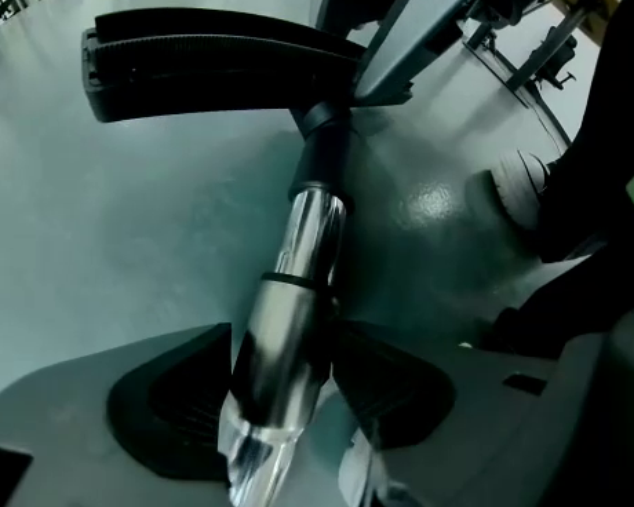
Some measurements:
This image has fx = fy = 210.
(1) What's the camera's distance to point (397,229)? Tell me briefly.
Solution: The camera sees point (397,229) at a depth of 18 centimetres.
(2) Compare the depth of point (268,200) and point (183,229). Which is farther? Tell me briefly.
Solution: Of point (268,200) and point (183,229), the camera is farther from point (268,200).
(3) What's the distance from my viewpoint to the black floor nozzle at (210,65)? Tell me briefly.
Solution: Along the camera's viewing axis, the black floor nozzle at (210,65) is 7 centimetres out.
(4) Pick the nearer of point (392,310) and point (188,256). Tell me briefly.
Solution: In the depth comparison of point (392,310) and point (188,256), the closer one is point (188,256).
(5) I'm checking: point (257,230) further than 20 centimetres from the camera?
Solution: No.
(6) How far away does point (105,168) sit from the point where this was shot? Tell me briefly.
Solution: The distance from the camera to point (105,168) is 11 centimetres.
